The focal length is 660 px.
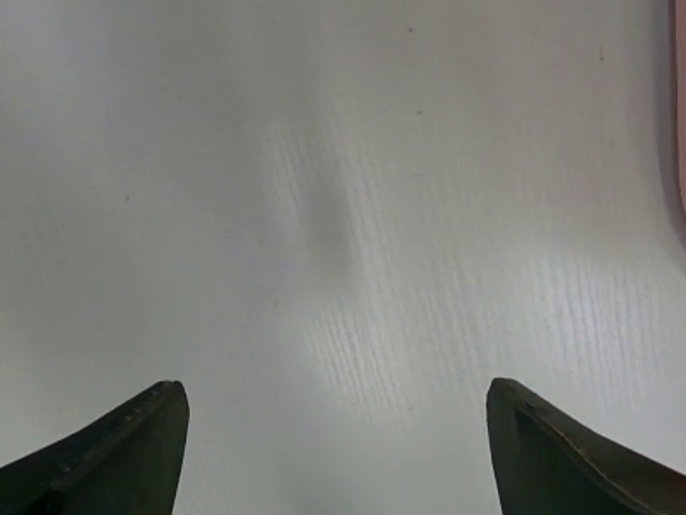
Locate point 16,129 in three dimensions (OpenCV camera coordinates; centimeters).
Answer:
(-13.3, -5.2, 27.0)

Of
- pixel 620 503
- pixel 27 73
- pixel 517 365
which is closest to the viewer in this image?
pixel 620 503

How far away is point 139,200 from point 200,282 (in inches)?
1.67

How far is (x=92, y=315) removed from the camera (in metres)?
0.28

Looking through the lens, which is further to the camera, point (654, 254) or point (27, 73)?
point (654, 254)

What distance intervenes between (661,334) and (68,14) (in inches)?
11.76

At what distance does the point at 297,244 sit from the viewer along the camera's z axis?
29.0 centimetres

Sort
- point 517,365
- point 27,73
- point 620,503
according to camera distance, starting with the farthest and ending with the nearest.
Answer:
1. point 517,365
2. point 27,73
3. point 620,503

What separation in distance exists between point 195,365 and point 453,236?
0.13 meters

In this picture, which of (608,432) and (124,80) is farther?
(608,432)

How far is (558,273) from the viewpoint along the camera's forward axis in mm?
307

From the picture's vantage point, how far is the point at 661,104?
30.3cm

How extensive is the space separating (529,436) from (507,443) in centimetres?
1.6

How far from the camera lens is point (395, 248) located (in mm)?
296

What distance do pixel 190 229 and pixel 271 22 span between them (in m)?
0.09

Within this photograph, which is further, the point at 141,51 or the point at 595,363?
the point at 595,363

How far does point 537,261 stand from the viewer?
305 mm

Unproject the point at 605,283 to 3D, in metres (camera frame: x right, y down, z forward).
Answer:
(0.123, 0.013, 0.311)

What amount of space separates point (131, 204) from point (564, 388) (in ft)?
0.71

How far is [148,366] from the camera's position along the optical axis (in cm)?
28.9

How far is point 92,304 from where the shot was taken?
28.2 centimetres

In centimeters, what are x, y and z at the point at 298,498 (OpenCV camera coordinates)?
(-2.1, 11.5, 30.5)

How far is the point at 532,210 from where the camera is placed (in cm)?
30.2
